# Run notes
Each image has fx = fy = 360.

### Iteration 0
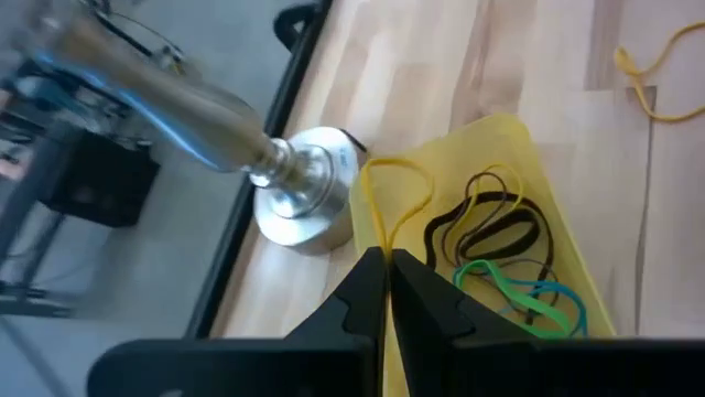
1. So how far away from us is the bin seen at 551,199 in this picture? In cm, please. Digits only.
20.7
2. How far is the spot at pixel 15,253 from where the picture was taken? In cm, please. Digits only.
248.9
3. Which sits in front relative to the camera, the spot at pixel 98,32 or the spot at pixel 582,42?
spot at pixel 98,32

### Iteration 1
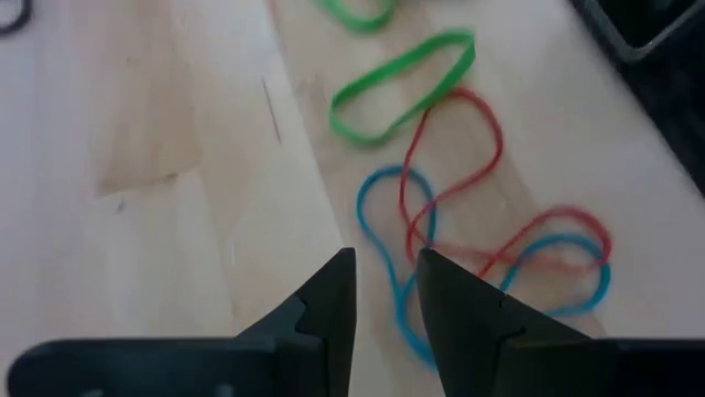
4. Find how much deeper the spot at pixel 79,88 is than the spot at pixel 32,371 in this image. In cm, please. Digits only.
12.3
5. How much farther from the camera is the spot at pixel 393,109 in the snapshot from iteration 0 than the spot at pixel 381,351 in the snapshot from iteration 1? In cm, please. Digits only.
24.0
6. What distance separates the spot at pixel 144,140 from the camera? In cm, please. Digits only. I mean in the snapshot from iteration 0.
277.3

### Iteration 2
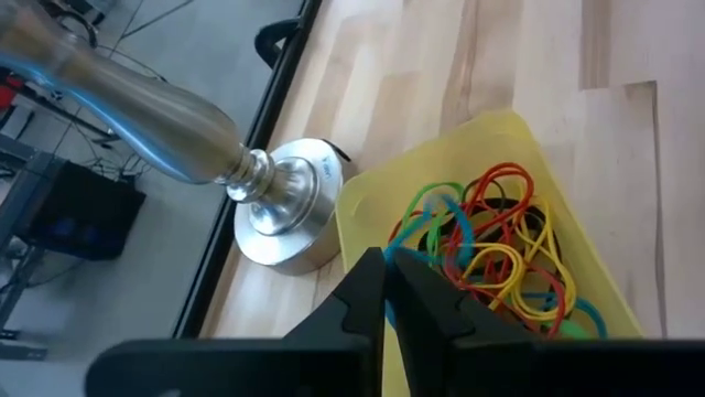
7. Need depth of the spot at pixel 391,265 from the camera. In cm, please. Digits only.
9.4
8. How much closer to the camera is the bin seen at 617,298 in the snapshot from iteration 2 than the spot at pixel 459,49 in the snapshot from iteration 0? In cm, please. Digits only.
19.3
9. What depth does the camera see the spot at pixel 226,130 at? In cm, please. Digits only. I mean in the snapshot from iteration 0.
25.4
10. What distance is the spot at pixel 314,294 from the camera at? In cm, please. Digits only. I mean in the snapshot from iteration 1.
7.4
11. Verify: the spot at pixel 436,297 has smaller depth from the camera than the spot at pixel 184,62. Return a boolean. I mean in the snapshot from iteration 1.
true
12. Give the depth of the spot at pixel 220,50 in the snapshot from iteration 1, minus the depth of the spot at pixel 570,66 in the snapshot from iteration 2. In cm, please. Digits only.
-10.0
